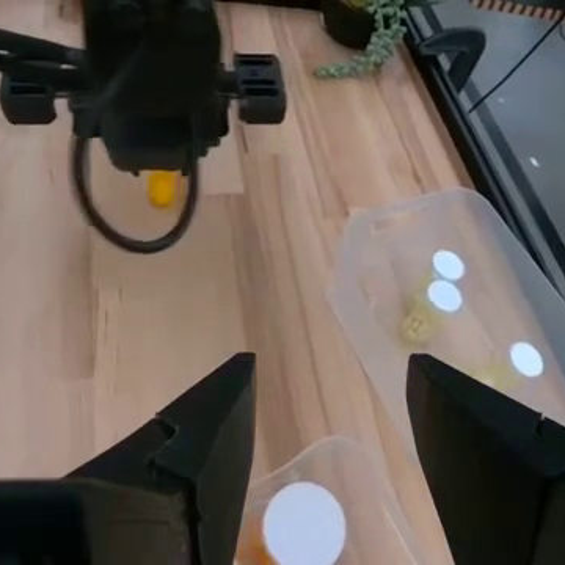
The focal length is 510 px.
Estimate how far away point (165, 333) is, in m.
0.38
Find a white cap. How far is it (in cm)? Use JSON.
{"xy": [305, 518], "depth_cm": 26.9}
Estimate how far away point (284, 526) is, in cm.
26.5
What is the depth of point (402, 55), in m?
0.65
